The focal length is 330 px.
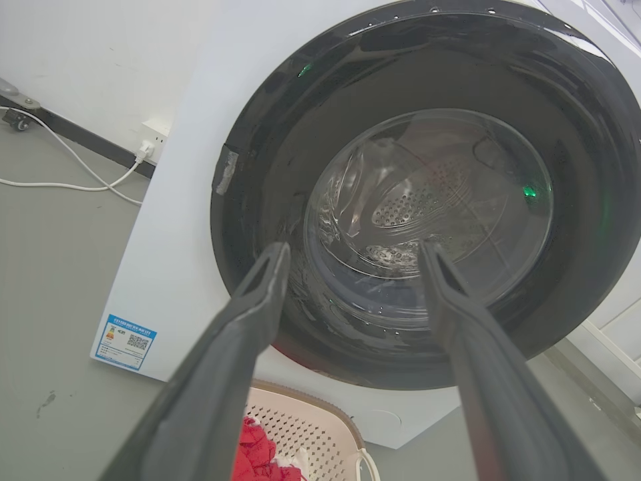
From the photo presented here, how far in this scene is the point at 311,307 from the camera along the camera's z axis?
44.8cm

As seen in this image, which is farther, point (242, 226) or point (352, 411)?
point (352, 411)

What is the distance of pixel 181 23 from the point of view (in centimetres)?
80.5

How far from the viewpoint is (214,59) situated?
31.5 cm

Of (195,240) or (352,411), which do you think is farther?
(352,411)

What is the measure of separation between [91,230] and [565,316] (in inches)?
37.05

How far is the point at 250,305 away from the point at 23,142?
1.140 m

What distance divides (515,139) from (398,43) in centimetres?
16.3

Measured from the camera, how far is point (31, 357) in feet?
1.801

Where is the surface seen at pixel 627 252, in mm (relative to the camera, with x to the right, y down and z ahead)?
(361, 16, 338)

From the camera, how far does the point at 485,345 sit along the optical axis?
6.6cm

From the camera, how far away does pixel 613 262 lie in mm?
351

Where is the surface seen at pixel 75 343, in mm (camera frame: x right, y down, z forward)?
(-413, 174, 597)

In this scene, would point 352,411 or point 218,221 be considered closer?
point 218,221

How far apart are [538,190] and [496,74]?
0.152 metres

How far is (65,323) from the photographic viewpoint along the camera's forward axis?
61.5 centimetres

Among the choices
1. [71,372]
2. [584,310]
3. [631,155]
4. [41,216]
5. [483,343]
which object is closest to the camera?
[483,343]

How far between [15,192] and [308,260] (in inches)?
29.79

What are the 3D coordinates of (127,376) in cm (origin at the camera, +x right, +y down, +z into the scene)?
(-32.4, 23.0, 59.3)

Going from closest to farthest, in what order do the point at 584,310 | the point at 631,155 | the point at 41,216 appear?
the point at 631,155
the point at 584,310
the point at 41,216

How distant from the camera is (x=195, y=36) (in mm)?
817

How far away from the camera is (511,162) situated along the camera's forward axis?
13.85 inches

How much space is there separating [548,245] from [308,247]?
303 millimetres
